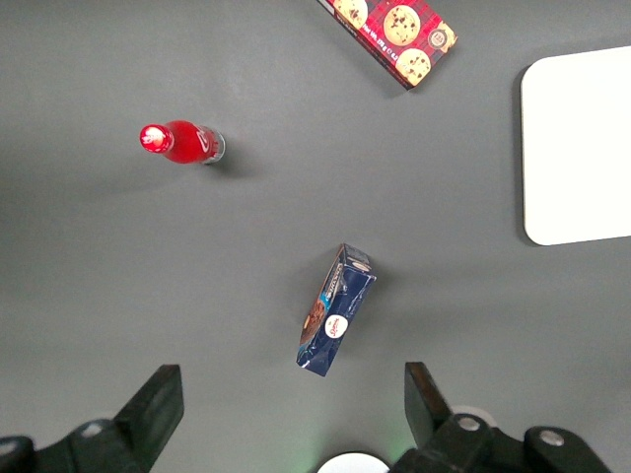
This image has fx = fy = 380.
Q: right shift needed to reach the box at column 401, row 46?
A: yep
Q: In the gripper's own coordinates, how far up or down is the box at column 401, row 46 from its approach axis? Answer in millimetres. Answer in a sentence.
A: The up/down move of the end effector in its own frame that lines it up with the box at column 401, row 46 is 240 millimetres up.
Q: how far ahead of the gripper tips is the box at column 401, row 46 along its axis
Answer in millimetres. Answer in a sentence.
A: The forward offset of the box at column 401, row 46 from the gripper's fingertips along the tool axis is 354 millimetres.
